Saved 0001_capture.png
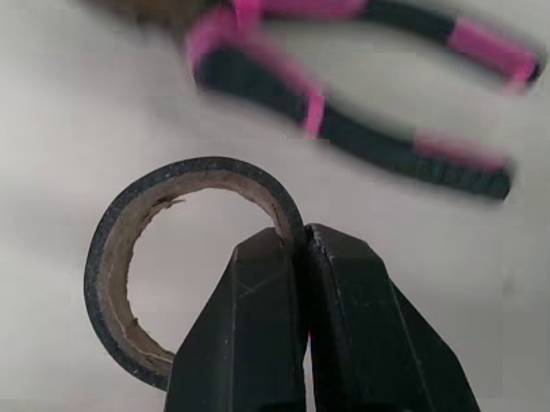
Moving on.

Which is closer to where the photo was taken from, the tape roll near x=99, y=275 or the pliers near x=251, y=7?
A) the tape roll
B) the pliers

A

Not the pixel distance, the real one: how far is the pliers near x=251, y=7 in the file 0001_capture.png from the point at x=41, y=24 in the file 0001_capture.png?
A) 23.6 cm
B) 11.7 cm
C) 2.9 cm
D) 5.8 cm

D

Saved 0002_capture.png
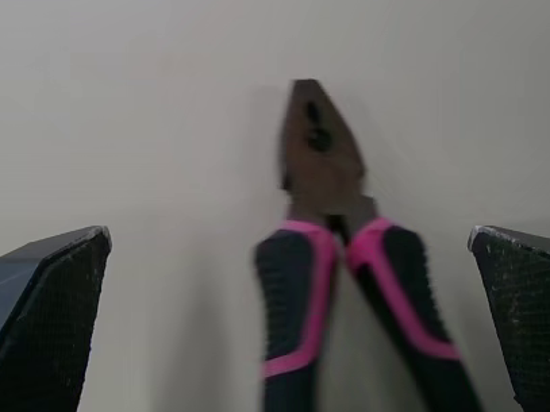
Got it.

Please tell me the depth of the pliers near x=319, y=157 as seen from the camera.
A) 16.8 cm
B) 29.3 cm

A

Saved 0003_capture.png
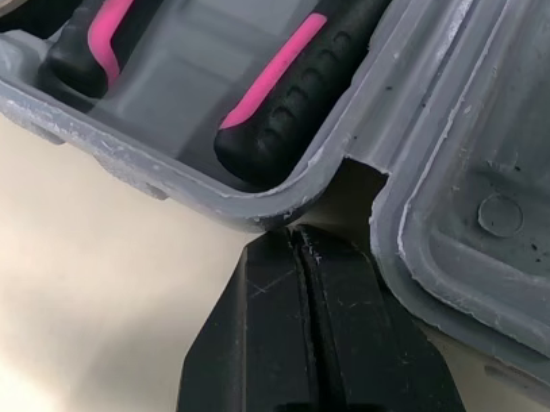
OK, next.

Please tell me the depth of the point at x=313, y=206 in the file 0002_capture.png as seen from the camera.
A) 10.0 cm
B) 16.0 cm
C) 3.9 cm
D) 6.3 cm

B

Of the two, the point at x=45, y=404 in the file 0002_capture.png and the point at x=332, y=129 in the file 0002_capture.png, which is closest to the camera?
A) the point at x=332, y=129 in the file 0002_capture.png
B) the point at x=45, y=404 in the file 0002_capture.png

B

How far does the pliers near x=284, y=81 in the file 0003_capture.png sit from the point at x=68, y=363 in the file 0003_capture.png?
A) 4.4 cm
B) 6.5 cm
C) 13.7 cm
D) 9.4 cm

B

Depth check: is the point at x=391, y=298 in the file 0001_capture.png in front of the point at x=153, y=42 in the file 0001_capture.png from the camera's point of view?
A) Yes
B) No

A

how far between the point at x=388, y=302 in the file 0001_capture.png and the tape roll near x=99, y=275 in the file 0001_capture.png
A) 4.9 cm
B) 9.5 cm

A

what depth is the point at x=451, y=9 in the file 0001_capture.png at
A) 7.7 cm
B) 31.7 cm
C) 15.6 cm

C

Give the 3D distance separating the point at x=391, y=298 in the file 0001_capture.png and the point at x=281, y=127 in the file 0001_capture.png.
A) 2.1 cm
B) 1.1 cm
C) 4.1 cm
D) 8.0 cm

D

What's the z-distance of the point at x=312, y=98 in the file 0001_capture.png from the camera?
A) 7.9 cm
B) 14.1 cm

B

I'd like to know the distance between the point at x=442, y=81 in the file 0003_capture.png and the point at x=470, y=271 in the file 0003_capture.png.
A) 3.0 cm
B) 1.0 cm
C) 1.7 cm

A

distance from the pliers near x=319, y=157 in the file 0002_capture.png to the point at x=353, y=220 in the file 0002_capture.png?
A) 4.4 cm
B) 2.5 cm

B

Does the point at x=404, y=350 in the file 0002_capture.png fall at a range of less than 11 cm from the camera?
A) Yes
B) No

B

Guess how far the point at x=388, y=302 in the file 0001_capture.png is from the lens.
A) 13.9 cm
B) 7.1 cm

B

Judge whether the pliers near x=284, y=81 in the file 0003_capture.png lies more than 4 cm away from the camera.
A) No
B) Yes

B

